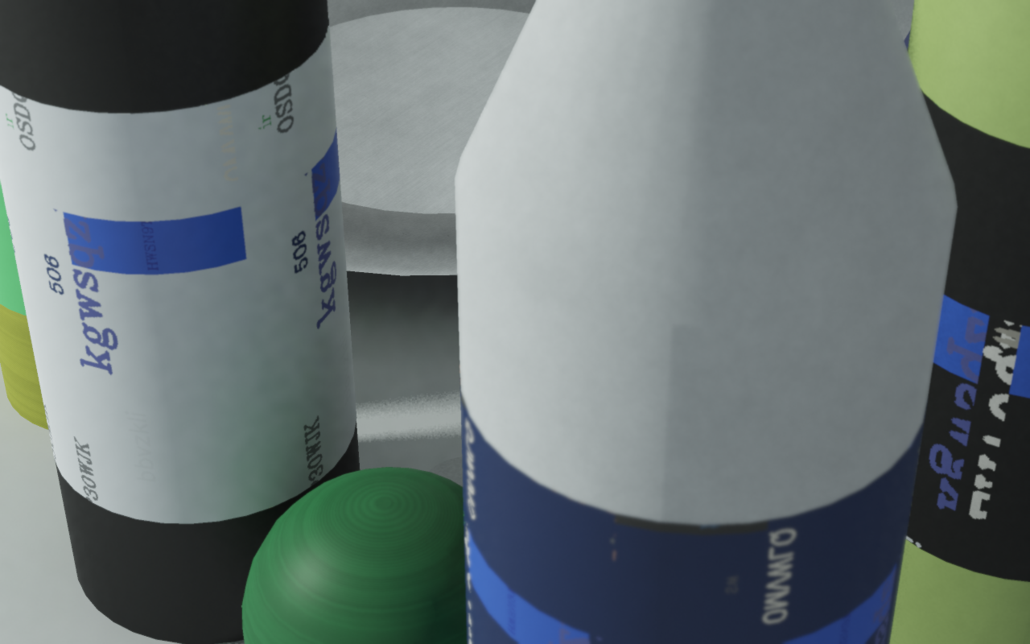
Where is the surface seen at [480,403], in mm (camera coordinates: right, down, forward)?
(-5, 13, 290)

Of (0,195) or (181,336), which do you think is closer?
(181,336)

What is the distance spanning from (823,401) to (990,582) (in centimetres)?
17.9

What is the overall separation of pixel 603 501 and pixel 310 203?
0.16 m

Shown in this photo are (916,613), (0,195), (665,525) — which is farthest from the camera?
(0,195)

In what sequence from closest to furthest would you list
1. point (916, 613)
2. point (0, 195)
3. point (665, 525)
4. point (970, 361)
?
point (665, 525)
point (970, 361)
point (916, 613)
point (0, 195)

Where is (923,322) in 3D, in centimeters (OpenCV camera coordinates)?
(6.0, 0.0, 27.4)

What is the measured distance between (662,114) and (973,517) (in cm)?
20.0

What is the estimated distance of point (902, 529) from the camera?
0.30 meters

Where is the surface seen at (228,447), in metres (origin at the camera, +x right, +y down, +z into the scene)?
(-0.066, 0.029, 0.430)

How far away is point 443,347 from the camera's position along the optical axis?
22.24 inches

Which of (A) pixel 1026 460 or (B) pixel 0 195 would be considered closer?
(A) pixel 1026 460

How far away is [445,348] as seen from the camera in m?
0.56

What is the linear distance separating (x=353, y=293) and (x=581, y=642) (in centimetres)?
30.4

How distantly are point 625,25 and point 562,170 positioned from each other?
2.2 centimetres

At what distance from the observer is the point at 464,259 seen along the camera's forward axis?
281mm

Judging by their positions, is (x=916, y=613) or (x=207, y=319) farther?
(x=916, y=613)

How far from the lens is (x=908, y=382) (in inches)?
10.96

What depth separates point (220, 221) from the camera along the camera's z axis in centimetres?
39.6

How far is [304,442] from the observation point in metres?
0.44

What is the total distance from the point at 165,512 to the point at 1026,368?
198mm

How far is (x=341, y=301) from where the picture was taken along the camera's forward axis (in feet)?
1.45

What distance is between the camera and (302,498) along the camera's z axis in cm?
42.0
